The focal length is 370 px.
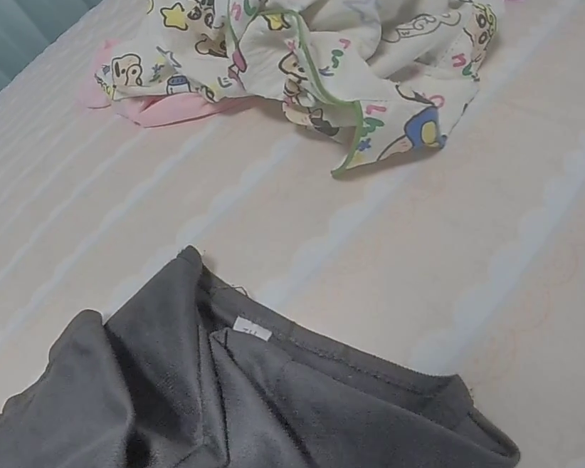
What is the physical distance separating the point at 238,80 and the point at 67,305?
199 millimetres

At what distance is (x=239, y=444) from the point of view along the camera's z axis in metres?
0.128

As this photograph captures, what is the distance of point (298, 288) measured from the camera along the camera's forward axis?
191 millimetres

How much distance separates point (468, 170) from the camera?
21.7 centimetres

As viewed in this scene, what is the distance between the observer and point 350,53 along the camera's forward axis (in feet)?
0.641

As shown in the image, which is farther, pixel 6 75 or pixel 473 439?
pixel 6 75

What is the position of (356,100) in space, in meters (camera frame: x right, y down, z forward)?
(0.033, -0.064, 0.191)

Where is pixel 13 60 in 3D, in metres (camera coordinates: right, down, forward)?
(-0.954, -0.748, 1.151)

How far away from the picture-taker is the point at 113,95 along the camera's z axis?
36.4 centimetres

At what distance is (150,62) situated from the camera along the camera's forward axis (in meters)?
0.310

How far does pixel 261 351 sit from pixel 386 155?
0.419ft

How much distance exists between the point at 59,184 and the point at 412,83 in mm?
322

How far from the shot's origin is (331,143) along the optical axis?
258 millimetres

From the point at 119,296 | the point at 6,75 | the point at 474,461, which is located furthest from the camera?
the point at 6,75

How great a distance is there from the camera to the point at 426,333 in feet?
0.534

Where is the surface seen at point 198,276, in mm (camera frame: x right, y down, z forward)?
(-48, 21, 190)

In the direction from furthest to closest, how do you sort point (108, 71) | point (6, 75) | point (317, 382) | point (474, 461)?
point (6, 75) > point (108, 71) > point (317, 382) > point (474, 461)

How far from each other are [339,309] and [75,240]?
21.7 centimetres

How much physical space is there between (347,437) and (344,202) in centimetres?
13.1

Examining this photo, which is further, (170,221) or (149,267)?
(170,221)

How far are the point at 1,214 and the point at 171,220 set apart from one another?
10.76 inches

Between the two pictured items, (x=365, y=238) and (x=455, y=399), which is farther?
(x=365, y=238)

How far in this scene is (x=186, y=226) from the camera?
0.241 metres
